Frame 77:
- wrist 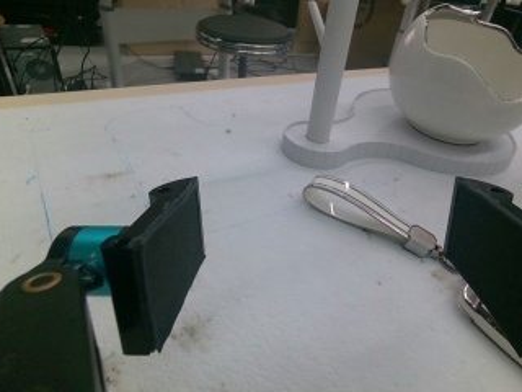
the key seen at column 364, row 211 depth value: 21.7 centimeters
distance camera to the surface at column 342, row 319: 16.9 centimeters
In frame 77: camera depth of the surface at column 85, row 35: 230.1 centimeters
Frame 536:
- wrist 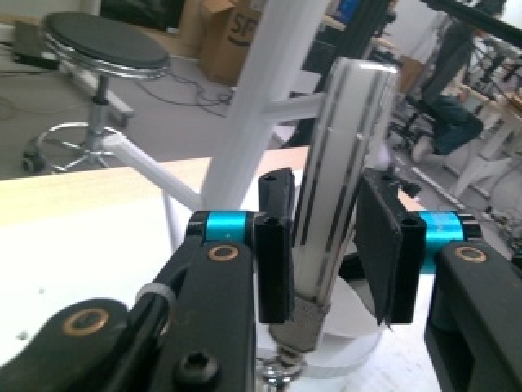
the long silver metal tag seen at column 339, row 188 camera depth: 9.4 centimeters
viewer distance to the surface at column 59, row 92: 164.9 centimeters
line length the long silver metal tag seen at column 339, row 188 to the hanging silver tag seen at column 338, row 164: 0.7 centimeters
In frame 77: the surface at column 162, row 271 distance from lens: 7.8 centimeters
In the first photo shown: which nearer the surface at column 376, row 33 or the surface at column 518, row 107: the surface at column 518, row 107
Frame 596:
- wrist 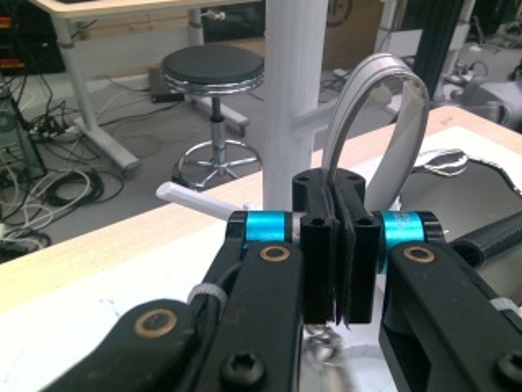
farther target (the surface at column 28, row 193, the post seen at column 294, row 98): the surface at column 28, row 193
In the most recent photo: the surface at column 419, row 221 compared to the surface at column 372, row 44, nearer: the surface at column 419, row 221
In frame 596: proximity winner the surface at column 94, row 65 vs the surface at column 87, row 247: the surface at column 87, row 247
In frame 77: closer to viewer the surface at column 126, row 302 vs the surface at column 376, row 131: the surface at column 126, row 302
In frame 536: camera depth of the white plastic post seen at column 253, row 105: 13.5 centimeters
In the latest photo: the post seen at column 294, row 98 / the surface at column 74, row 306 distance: 25.2 centimeters
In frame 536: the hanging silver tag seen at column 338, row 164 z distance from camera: 9.3 centimeters
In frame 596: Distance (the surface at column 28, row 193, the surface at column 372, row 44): 212.1 centimeters
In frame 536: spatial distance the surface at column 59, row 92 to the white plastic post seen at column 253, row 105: 180.8 centimeters
